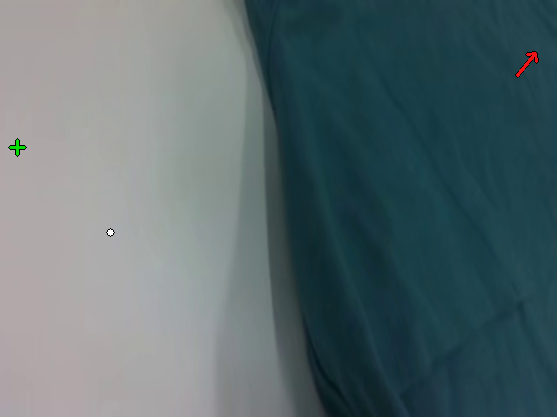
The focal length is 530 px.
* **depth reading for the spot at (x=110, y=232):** 19 cm
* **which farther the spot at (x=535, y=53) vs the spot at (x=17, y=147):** the spot at (x=535, y=53)
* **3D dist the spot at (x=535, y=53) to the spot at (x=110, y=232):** 38 cm
